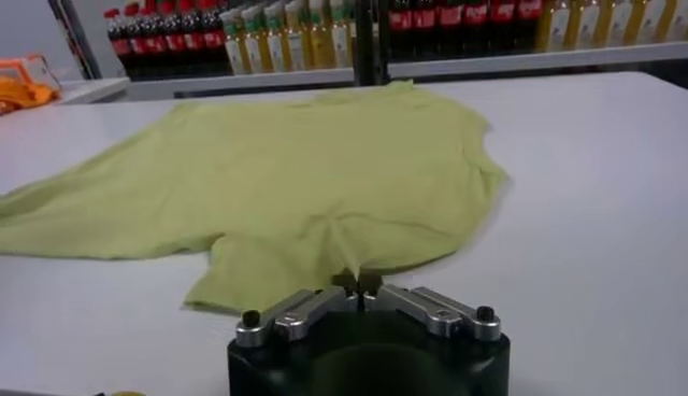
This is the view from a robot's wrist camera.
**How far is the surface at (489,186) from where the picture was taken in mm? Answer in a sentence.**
Seen from the camera, the surface at (489,186) lies at a depth of 325 mm.

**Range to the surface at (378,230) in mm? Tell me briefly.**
The depth of the surface at (378,230) is 279 mm.

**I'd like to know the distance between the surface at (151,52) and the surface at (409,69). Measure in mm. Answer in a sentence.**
The segment joining the surface at (151,52) and the surface at (409,69) has a length of 881 mm.

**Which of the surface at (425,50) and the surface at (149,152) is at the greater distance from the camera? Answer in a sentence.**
Of the two, the surface at (425,50) and the surface at (149,152), the farther is the surface at (425,50).

